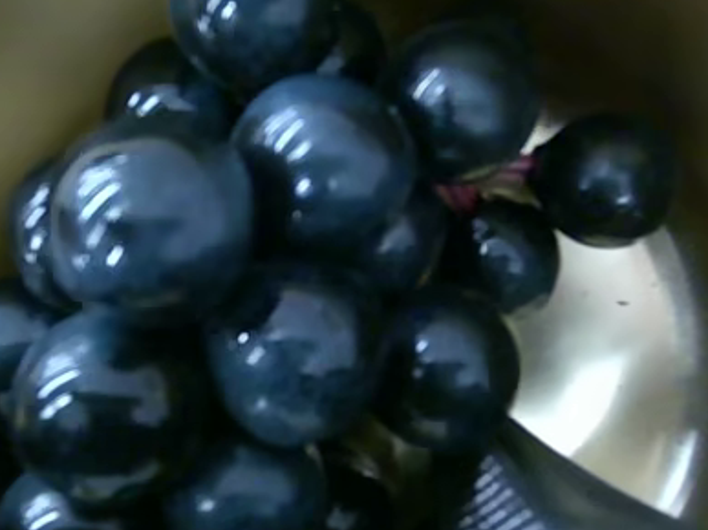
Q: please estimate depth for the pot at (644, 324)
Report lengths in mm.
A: The camera is 125 millimeters from the pot at (644, 324).
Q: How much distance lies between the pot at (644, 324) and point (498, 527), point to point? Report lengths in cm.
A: Looks like 5.6 centimeters.
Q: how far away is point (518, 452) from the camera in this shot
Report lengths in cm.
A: The depth is 9.2 centimeters.
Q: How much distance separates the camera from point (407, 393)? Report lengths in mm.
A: About 87 millimeters from the camera.
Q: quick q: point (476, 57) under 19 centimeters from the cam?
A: yep
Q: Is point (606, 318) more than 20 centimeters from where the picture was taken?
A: nope
